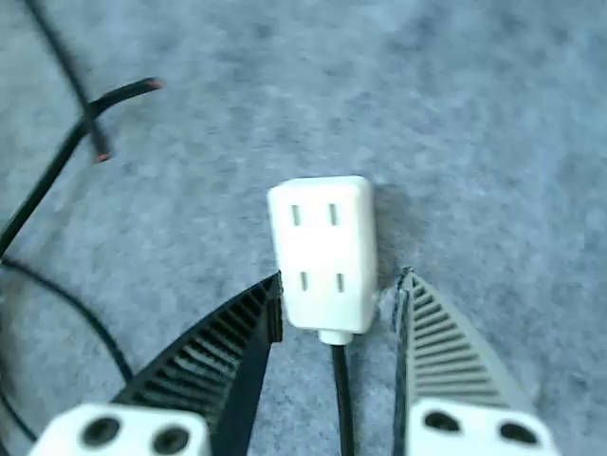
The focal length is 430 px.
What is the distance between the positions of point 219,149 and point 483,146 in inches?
3.44

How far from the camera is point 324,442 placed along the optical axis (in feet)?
0.553

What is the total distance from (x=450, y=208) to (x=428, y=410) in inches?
2.90

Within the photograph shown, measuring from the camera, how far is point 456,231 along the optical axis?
5.27 inches

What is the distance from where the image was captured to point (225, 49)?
0.144 m

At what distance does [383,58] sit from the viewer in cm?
12.9

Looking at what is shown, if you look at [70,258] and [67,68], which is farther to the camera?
[70,258]

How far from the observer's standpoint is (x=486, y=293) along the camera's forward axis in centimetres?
13.5

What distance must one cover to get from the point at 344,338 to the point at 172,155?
0.300 feet

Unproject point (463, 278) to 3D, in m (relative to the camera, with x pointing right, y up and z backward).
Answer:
(0.051, -0.016, -0.136)

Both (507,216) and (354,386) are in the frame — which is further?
(354,386)

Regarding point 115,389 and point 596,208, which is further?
point 115,389

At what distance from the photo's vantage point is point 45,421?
0.225 metres

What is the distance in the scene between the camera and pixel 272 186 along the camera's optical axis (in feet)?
0.494

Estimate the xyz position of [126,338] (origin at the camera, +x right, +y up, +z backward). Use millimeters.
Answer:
(-78, -49, -191)

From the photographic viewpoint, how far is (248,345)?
99 mm

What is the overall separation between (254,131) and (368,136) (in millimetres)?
40

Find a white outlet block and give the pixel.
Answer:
(322, 250)
